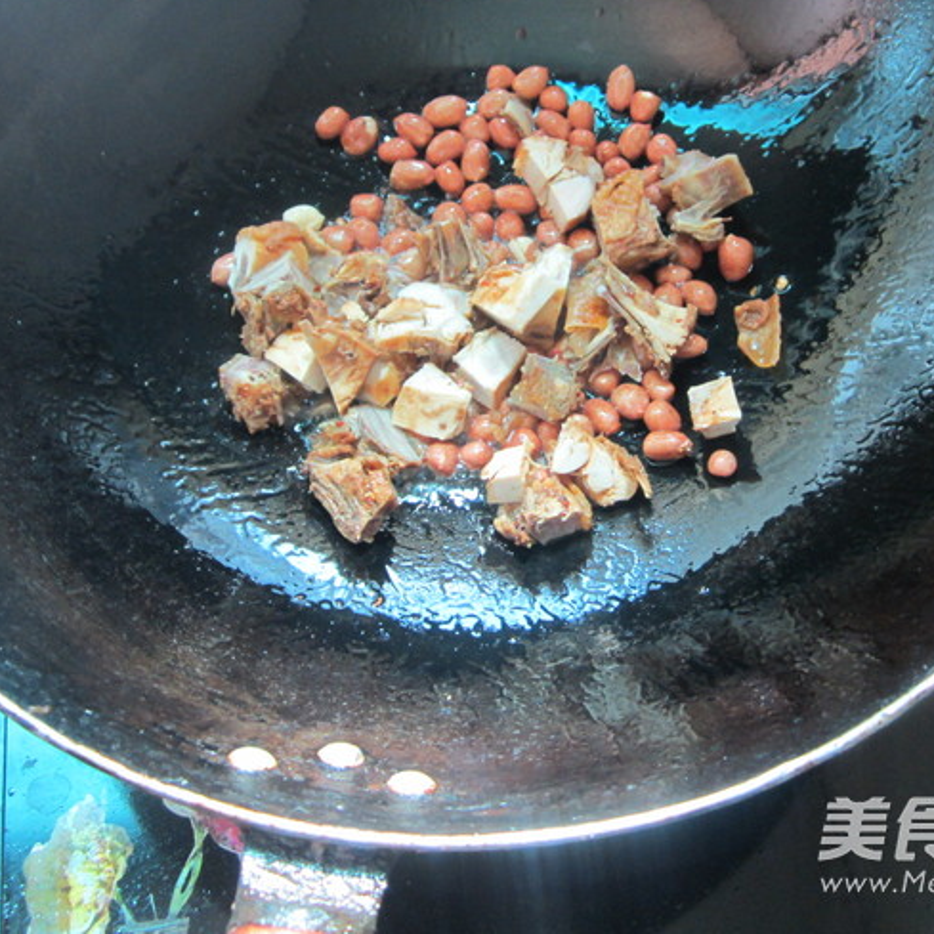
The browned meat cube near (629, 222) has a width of 2cm.
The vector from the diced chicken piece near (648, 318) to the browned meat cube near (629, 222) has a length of 3cm.
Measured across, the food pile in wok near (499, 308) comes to 16cm.
